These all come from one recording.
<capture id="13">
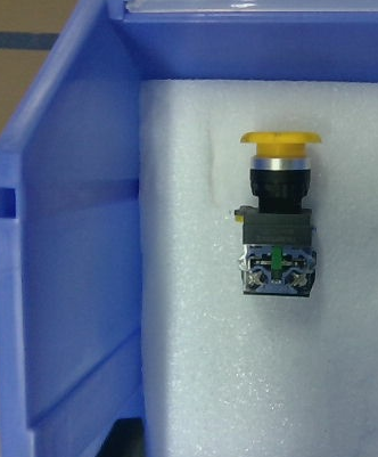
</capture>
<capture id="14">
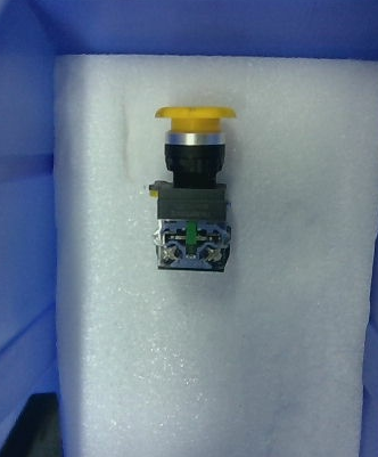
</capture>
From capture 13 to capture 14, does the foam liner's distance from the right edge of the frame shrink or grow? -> grow
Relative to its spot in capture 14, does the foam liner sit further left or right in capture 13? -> right
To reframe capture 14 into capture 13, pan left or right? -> left
